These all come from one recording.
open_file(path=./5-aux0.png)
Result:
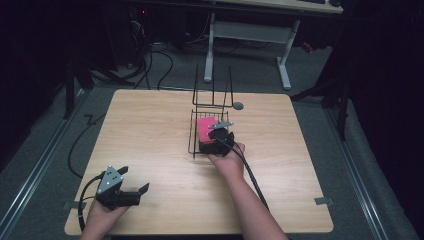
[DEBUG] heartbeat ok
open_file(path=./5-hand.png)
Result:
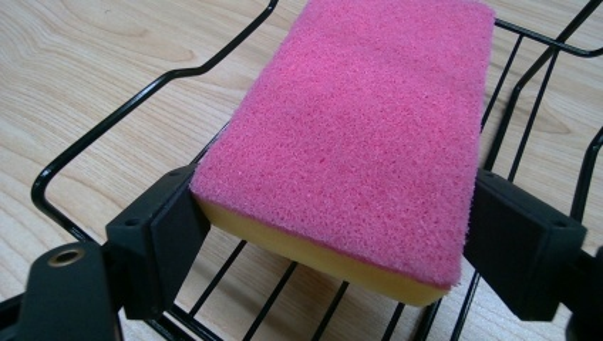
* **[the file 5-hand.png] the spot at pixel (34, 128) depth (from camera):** 6.6 inches
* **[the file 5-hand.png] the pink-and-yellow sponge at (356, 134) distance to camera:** 3.2 inches
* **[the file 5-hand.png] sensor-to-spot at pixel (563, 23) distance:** 8.5 inches
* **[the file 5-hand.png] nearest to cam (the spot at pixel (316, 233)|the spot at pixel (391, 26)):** the spot at pixel (316, 233)
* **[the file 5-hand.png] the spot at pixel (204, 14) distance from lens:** 8.4 inches
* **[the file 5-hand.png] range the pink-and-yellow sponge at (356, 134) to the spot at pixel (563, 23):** 9.3 inches
